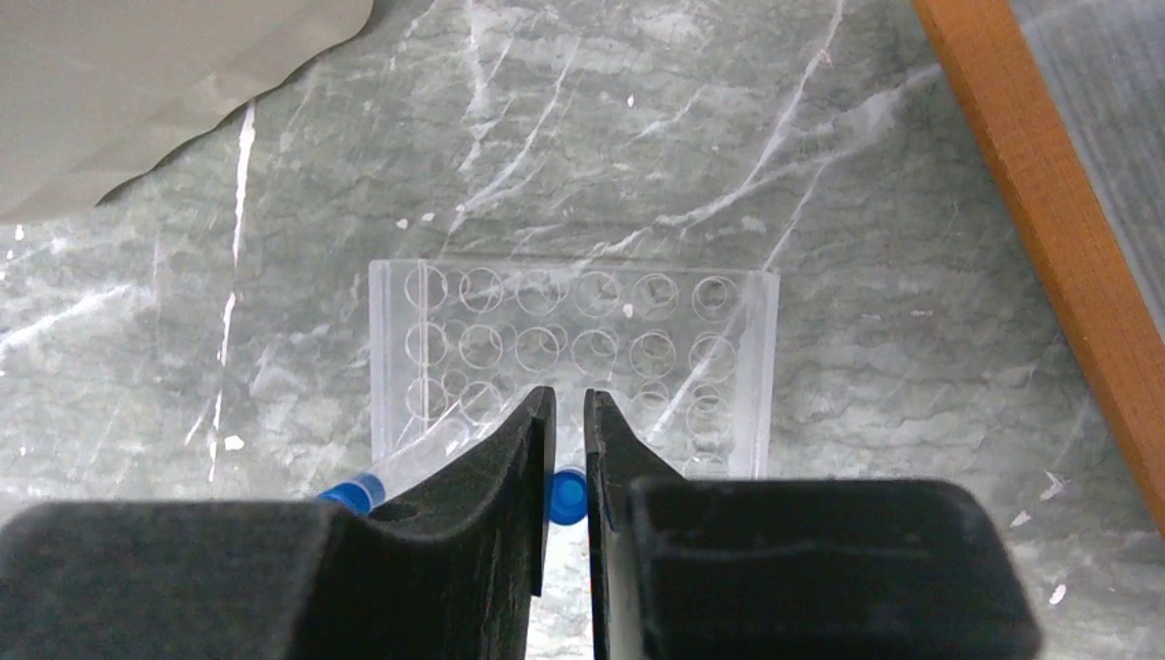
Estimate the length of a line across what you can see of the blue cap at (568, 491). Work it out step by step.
Actual span ≈ 1.3 cm
Edges: (568, 469), (568, 524)
Apparent span = 524 - 469 = 55 px
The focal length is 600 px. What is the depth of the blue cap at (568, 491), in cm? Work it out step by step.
Depth = focal length × actual span / apparent span = 600 × 1.3 / 55 = 14.2 cm
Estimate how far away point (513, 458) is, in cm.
9.7
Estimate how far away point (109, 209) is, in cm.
24.6
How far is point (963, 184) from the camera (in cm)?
20.2
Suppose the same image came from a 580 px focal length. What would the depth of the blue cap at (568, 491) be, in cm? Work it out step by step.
Depth = focal length × actual span / apparent span = 580 × 1.3 / 55 = 13.7 cm
